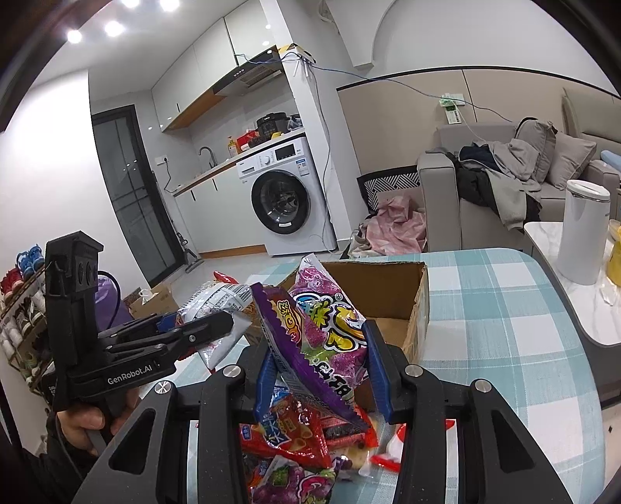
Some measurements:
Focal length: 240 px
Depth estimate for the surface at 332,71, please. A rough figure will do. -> Around 204 centimeters.
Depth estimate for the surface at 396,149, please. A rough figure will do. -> Around 224 centimeters.
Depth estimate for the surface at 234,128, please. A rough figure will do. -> Around 244 centimeters.
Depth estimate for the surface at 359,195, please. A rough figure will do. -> Around 243 centimeters.
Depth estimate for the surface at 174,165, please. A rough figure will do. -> Around 255 centimeters.
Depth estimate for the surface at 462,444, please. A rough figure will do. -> Around 5 centimeters.
